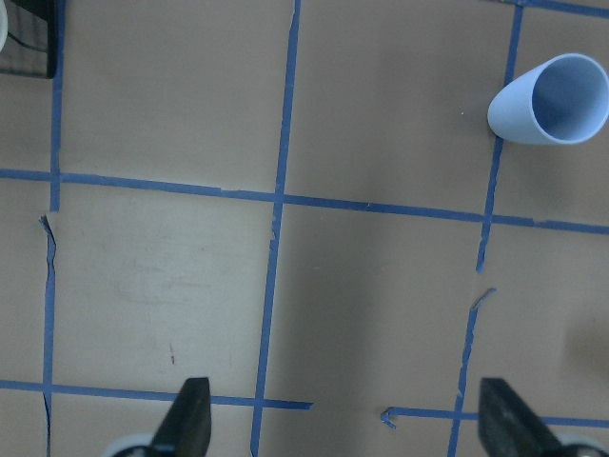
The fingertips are 34.1 centimetres off the work surface.
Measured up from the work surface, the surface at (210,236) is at 0.0 centimetres.
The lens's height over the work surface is 49.2 centimetres.
